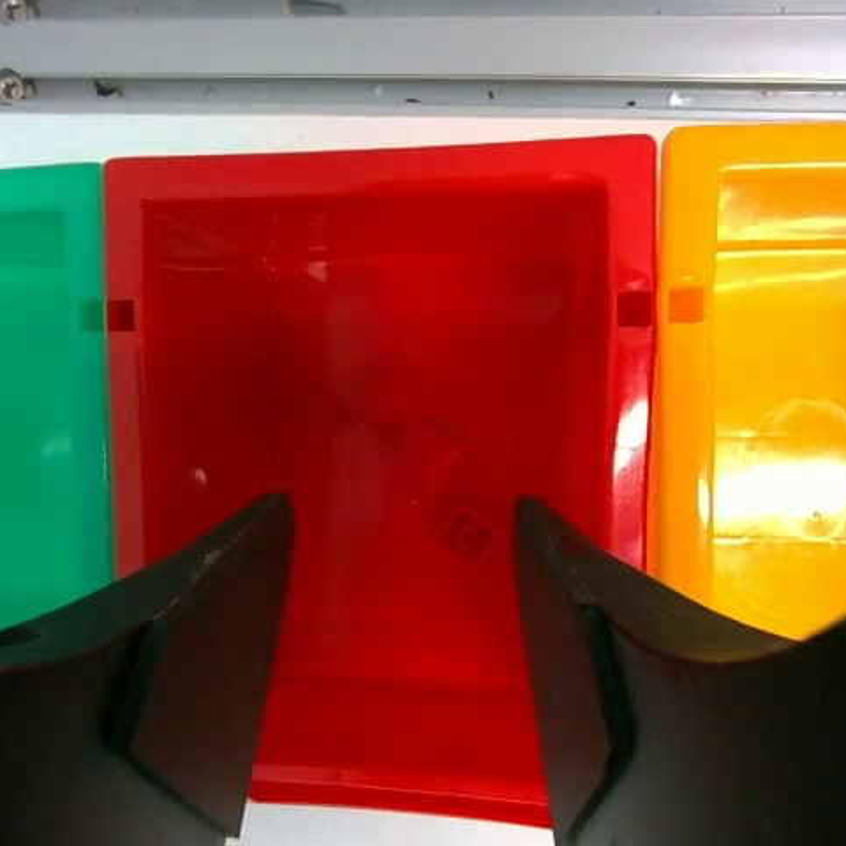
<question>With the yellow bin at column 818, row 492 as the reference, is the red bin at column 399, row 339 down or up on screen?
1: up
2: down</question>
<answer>1</answer>
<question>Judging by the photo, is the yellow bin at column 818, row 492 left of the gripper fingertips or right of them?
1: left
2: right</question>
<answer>2</answer>
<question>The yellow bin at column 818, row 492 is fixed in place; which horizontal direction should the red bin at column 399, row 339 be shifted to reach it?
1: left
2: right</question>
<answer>2</answer>
